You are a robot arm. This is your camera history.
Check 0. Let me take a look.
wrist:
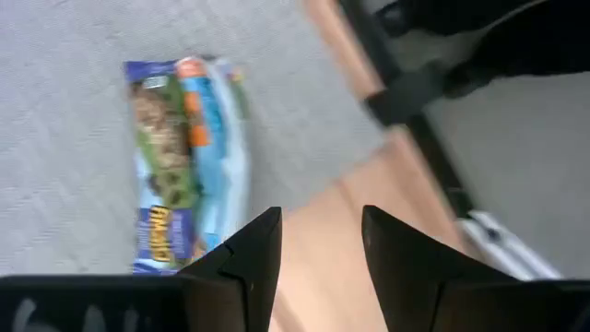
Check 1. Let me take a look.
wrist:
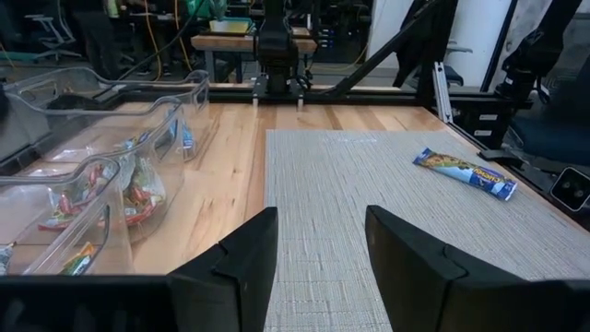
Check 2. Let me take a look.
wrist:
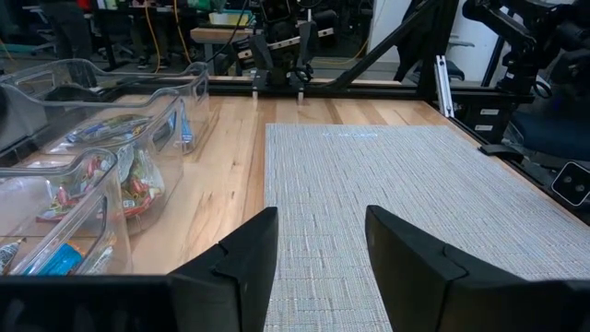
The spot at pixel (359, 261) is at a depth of 28.8 cm.
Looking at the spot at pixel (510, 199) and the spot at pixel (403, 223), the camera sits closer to the spot at pixel (403, 223).
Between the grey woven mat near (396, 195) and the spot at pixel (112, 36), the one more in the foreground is the grey woven mat near (396, 195).
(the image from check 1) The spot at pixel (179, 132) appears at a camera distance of 36.0 cm.
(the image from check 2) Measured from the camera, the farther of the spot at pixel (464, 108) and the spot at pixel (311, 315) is the spot at pixel (464, 108).
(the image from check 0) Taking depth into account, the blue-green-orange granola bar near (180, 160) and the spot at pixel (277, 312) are 13.0 cm apart.
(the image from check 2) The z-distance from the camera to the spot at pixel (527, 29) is 69.6 cm.
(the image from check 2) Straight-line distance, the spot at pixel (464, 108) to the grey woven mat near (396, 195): 50.8 cm.
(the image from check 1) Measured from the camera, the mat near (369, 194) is 40.0 cm away.
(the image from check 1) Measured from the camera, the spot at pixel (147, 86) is 74.4 cm away.
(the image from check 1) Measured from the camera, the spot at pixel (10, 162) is 41.4 cm away.
